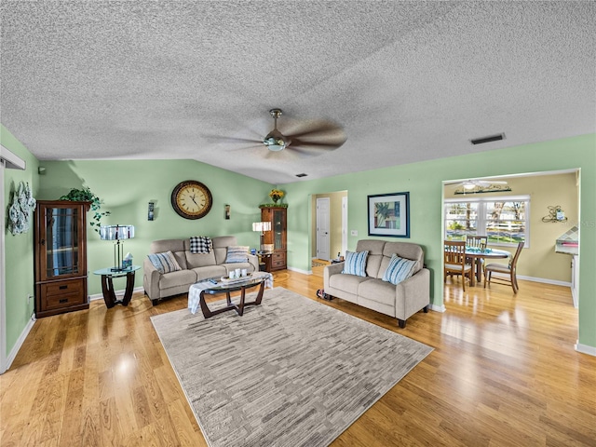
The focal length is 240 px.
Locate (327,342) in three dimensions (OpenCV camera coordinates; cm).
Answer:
(34, 136, 277)

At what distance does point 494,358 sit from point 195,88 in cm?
380

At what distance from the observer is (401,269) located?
3.46 meters

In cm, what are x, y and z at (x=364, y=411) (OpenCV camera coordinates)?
(49, 139, 180)

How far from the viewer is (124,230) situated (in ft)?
12.6

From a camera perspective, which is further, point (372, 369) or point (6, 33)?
point (372, 369)

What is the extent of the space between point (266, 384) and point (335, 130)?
276 cm

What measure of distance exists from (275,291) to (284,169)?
99.6 inches

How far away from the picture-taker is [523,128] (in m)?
2.53

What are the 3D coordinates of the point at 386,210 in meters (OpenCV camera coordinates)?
(1.61, -0.23, 4.37)

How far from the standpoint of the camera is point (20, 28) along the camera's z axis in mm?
1243

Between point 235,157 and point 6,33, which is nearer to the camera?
point 6,33

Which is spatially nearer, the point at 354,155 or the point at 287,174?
the point at 354,155

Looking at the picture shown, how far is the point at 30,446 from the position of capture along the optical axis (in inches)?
59.5

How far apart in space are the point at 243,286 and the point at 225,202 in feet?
9.30

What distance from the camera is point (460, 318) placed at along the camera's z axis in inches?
133

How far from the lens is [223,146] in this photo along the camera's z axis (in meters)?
3.89

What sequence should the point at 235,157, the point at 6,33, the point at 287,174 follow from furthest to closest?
1. the point at 287,174
2. the point at 235,157
3. the point at 6,33

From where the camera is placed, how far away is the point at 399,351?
2572mm

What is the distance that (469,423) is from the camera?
1683 mm

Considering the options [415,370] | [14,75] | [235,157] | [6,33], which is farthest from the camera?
[235,157]

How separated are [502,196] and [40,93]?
7665 mm

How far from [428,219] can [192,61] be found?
3695mm
